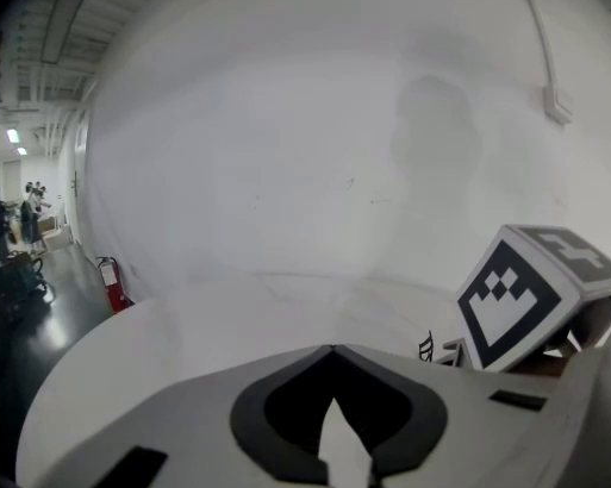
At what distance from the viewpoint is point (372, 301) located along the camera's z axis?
0.31 m

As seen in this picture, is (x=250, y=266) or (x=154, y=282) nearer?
(x=250, y=266)

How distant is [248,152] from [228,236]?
23.4 cm

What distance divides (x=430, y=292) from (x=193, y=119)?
32.46 inches

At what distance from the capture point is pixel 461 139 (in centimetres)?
28.2

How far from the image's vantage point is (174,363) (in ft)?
0.48

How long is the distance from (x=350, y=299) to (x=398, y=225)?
0.20m

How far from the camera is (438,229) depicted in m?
0.34

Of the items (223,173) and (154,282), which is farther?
(154,282)

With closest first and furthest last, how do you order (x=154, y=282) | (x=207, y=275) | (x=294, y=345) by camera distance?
(x=294, y=345), (x=207, y=275), (x=154, y=282)

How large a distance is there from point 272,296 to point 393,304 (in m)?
0.23

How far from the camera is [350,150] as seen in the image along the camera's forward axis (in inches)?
14.37

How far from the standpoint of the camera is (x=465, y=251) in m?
0.33

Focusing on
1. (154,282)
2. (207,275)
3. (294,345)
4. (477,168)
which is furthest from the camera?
(154,282)

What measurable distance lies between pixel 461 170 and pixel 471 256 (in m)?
0.20

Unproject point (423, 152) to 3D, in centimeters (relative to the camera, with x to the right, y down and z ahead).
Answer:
(24.7, -20.2, 31.9)

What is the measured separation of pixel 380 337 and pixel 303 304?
5.20 inches

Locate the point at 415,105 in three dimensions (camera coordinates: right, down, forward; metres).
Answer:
(0.228, -0.308, 0.297)

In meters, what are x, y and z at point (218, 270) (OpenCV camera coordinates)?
(-0.279, 0.082, 0.544)

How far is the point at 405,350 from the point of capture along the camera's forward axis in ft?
0.65

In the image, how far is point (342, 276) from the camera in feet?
1.39

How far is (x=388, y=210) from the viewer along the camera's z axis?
369mm
